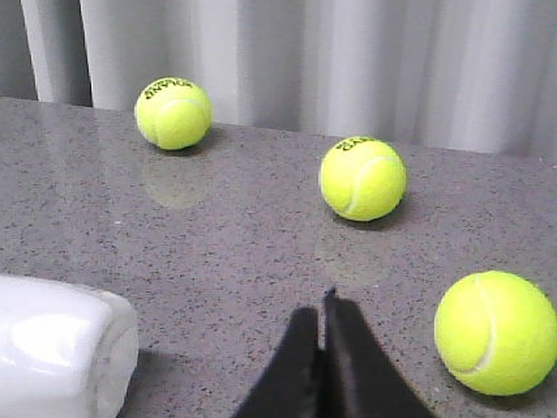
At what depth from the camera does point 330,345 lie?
97 mm

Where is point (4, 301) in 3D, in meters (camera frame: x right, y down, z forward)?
(-0.128, 0.043, 0.315)

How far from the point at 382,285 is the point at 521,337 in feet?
0.41

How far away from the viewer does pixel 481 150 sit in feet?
2.06

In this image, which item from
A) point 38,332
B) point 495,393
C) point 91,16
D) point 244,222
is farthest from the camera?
point 91,16

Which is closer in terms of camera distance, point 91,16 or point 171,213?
point 171,213

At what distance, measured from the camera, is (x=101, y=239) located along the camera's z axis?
485 mm

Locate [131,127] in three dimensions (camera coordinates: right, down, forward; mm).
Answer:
(-148, -82, 652)

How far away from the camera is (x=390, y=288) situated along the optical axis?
17.25 inches

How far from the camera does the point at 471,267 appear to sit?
1.507ft

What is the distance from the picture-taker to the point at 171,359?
1.255ft

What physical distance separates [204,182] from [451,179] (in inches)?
8.70

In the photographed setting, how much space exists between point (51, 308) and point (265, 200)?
24.8cm

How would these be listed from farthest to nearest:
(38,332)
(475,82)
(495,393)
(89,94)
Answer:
(89,94) > (475,82) > (495,393) > (38,332)

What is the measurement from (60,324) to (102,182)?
267mm

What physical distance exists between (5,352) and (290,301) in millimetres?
180

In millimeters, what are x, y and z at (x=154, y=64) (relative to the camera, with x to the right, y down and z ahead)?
(-131, -153, 683)

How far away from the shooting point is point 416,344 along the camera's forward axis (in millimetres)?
393

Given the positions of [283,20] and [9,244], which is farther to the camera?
[283,20]

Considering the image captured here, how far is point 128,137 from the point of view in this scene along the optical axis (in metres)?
0.63

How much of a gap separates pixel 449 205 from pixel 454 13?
18.9 cm

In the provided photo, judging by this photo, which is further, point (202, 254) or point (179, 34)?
point (179, 34)

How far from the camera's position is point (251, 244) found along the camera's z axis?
18.88 inches
